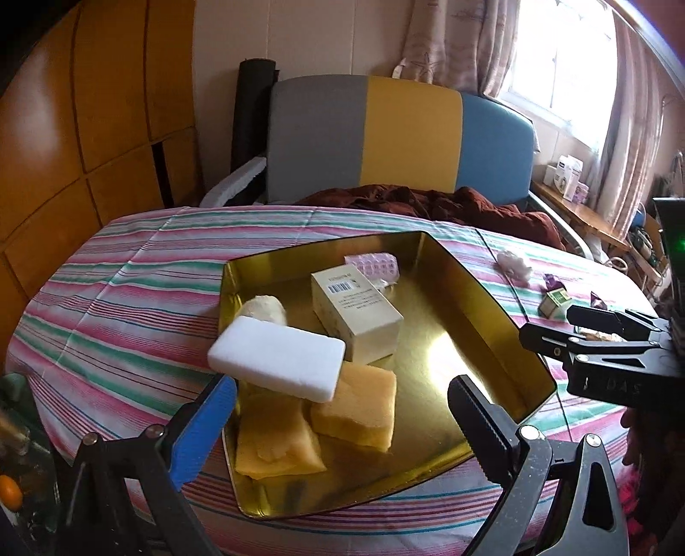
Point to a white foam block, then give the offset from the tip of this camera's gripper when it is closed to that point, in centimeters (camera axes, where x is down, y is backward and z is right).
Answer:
(278,357), offset (0.8, -5.6, -4.5)

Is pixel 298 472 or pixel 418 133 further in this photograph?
pixel 418 133

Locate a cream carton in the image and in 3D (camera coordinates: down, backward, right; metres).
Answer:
(355, 312), at (0.012, -0.237, 0.013)

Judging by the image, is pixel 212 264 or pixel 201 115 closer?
pixel 212 264

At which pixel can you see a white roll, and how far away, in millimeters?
(266, 310), 250 millimeters

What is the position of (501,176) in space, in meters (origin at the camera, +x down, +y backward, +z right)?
(-0.512, -0.862, 0.667)

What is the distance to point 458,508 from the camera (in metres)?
0.15

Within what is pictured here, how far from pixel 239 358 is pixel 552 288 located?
1.556 ft

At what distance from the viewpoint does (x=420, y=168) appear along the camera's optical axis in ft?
2.91

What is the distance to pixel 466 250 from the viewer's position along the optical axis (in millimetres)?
433

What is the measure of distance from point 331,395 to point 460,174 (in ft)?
3.37

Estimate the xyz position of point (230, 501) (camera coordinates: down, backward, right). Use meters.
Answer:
(0.164, -0.153, -0.089)

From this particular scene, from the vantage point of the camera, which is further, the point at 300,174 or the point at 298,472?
the point at 300,174

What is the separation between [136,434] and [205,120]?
57.68 inches

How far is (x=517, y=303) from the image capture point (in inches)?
13.29

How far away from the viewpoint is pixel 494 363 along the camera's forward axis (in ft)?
0.84

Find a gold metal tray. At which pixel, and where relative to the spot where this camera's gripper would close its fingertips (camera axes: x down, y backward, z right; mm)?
(480, 308), offset (-24, -147, 163)

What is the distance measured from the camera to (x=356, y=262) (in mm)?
323

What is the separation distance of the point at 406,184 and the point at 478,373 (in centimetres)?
86.5

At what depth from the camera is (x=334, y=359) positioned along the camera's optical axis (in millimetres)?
194

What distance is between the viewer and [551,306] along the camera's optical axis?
31.5 cm

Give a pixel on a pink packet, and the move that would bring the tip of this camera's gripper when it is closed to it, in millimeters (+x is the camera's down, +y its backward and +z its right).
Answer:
(373, 265), offset (-77, -193, 40)
